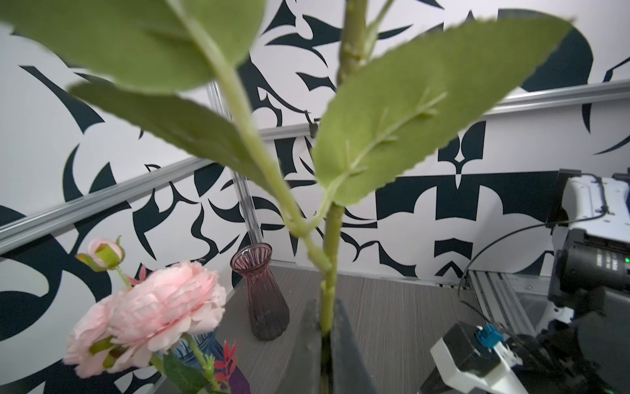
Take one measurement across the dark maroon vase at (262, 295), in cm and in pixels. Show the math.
Actual span ≈ 22.8 cm
Endpoints: (248, 246), (274, 338)
Span in pixels = √((274 − 248)² + (338 − 246)²) = 96 px
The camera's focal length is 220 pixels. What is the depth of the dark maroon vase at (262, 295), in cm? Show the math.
Depth = focal length × actual span / span in pixels = 220 × 22.8 / 96 = 52.2 cm
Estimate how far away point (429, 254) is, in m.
0.68
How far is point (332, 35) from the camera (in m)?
0.55
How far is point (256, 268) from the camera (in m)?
0.48
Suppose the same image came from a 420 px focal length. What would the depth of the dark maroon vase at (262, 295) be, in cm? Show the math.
Depth = focal length × actual span / span in pixels = 420 × 22.8 / 96 = 99.8 cm
